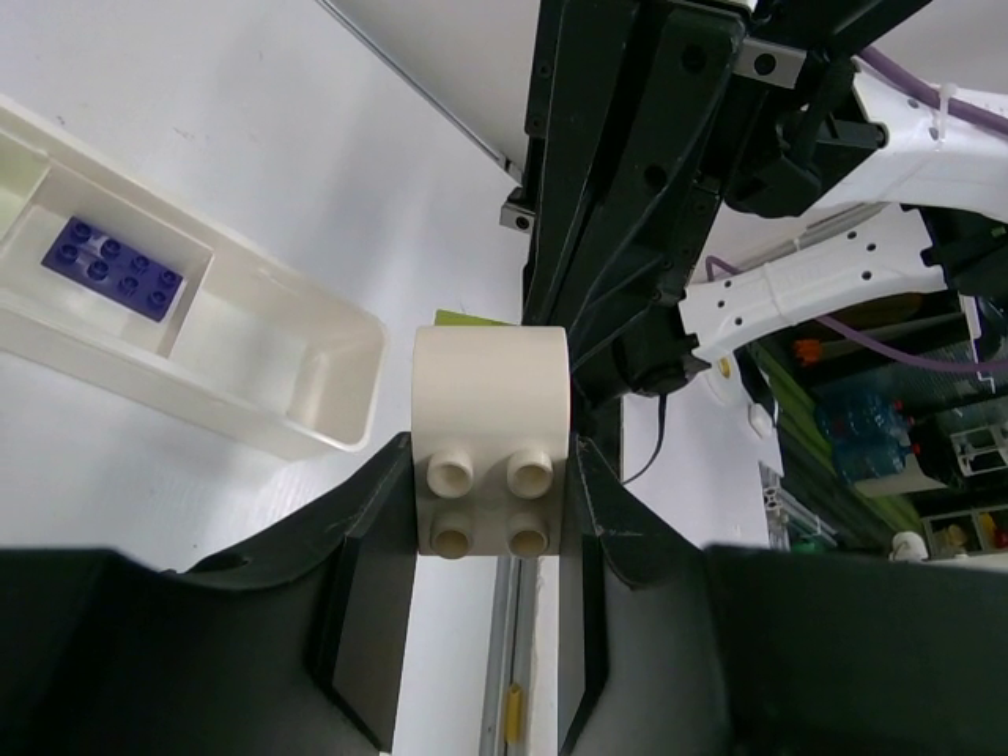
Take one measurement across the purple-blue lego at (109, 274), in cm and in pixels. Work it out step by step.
Physical size ≈ 3.3 cm
Opposite edges: (100, 294), (125, 244)
Size in pixels = √((125 − 100)² + (294 − 244)²) = 56 px
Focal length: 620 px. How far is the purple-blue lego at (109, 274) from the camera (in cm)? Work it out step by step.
Distance = focal length × physical size ÷ size in pixels = 620 × 3.3 ÷ 56 = 36.5 cm
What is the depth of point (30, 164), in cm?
31.1
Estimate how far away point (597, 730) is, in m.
0.08
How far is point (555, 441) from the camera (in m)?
0.13
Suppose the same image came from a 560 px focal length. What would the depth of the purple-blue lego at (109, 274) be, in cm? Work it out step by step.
Distance = focal length × physical size ÷ size in pixels = 560 × 3.3 ÷ 56 = 33.0 cm
